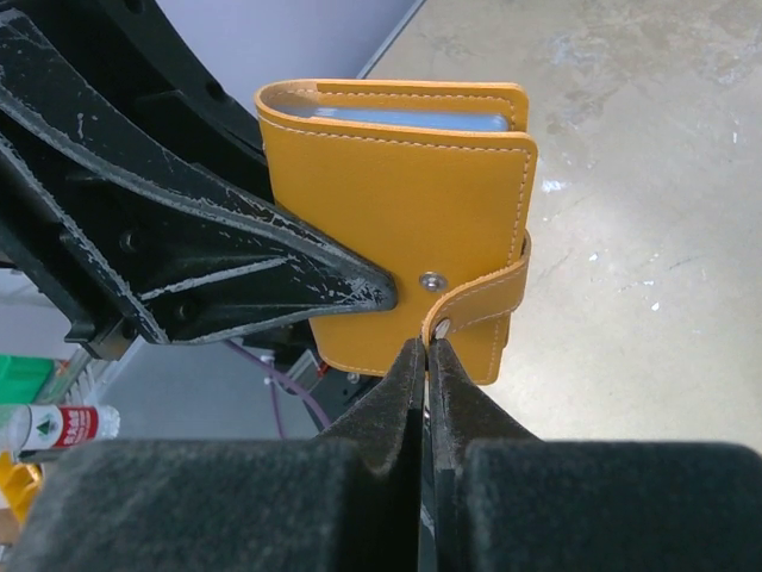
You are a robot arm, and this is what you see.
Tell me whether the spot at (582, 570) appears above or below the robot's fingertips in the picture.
below
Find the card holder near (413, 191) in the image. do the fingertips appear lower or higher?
lower
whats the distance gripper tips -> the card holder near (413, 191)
~44 mm
